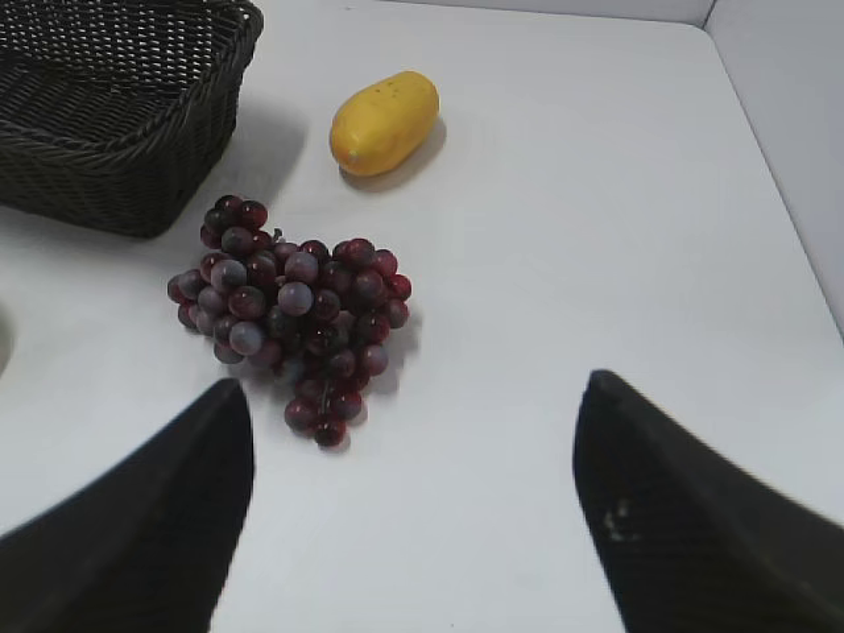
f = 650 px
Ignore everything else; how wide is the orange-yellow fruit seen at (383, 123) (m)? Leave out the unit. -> 0.06
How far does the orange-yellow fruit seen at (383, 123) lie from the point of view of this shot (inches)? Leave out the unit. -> 19
